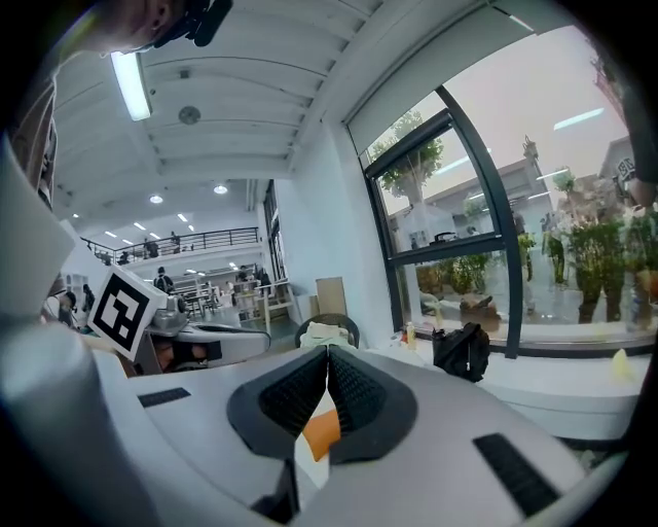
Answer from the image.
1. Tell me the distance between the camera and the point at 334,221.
147.6 cm
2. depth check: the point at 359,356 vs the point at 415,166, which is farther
the point at 415,166
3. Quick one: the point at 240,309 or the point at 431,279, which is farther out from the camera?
the point at 240,309
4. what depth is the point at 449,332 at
75.7 cm
